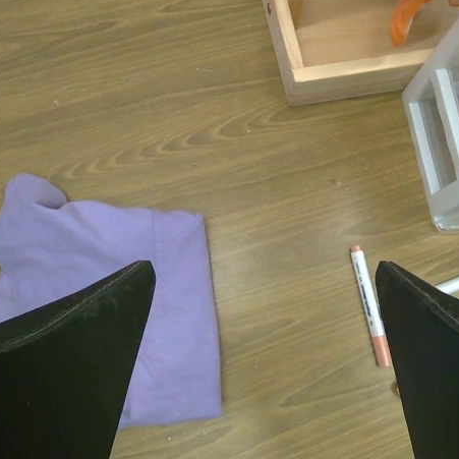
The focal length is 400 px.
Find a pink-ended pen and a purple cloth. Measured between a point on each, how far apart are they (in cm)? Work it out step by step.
Pink-ended pen: at (357, 263), depth ≈ 40.8 cm
Purple cloth: at (52, 245), depth ≈ 35.4 cm
Difference in the image plane ≈ 28.4 cm
Depth difference = 40.8 − 35.4 = 5.4 cm
Total distance = √(difference in the image plane² + depth difference²) = √(28.4² + 5.4²) = 28.9 cm
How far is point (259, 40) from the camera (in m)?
0.47
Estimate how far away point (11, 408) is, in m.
0.07
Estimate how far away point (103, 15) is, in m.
0.45
